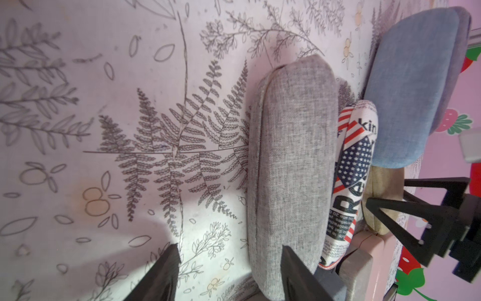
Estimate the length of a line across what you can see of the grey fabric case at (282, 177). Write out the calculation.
Actual size ~ 5.9 cm
Opposite edges: (248, 175), (332, 180)
Size in pixels = sqrt((332 - 248)**2 + (180 - 175)**2) = 84 px
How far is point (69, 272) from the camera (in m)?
0.076
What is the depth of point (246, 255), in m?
0.139
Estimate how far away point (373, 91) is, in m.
0.197
